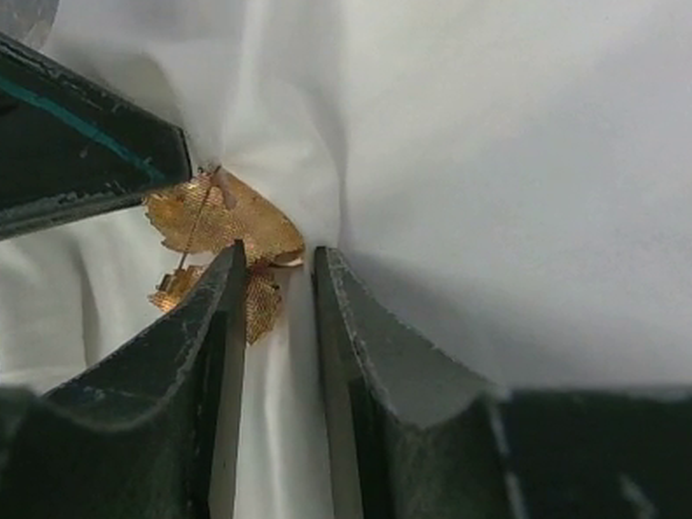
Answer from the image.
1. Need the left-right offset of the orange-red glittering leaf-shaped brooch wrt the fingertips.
1.6 cm to the left
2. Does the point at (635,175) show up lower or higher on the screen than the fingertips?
higher
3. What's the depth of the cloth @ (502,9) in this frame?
13.1 cm
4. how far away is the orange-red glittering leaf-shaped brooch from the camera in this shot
15.4 cm
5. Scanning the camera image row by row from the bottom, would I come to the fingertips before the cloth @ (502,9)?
yes
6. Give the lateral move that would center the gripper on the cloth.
4.2 cm to the right
